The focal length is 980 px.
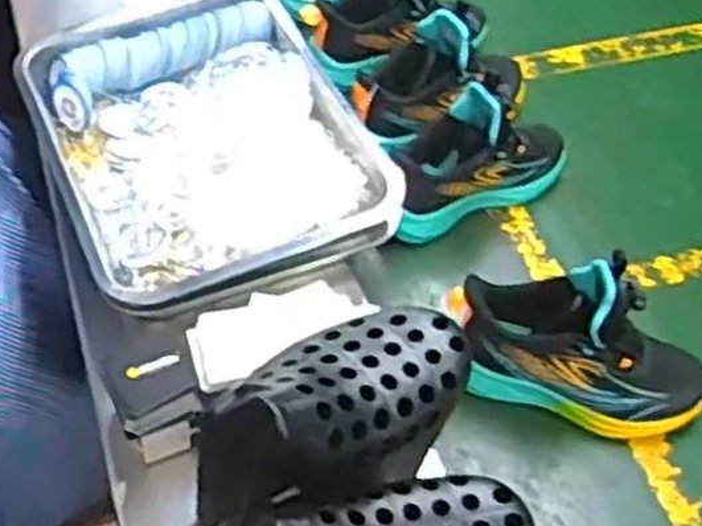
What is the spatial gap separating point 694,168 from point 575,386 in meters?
0.327

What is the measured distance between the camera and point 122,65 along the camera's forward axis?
927 mm

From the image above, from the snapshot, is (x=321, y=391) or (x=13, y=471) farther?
(x=13, y=471)

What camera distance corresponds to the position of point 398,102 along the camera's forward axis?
93.6cm

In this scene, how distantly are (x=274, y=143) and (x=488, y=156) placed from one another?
190 millimetres

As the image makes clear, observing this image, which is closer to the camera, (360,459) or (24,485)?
(360,459)

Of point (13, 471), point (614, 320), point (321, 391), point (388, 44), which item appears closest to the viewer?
point (321, 391)

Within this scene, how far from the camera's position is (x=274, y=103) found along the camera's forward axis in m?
0.886

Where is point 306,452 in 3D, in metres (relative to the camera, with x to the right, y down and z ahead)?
(-0.023, 0.097, 0.503)

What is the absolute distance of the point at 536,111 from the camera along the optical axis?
1022 mm

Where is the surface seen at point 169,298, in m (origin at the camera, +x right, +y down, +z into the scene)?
(-0.140, 0.027, 0.754)

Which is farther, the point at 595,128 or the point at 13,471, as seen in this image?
the point at 595,128

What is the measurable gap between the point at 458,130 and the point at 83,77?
14.00 inches

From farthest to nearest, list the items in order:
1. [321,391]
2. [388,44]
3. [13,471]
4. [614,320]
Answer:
[388,44] > [13,471] > [614,320] > [321,391]

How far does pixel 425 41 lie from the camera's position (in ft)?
3.093

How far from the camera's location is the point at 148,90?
0.926 m

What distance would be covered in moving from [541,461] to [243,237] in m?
0.300

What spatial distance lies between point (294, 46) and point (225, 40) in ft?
0.254

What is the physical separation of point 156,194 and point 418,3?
33.6 centimetres

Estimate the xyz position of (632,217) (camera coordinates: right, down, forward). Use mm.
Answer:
(266, -43, 943)

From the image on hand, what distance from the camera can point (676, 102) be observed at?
1042 mm

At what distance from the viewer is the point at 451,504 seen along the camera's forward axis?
1.755 ft

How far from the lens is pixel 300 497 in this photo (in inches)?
20.49
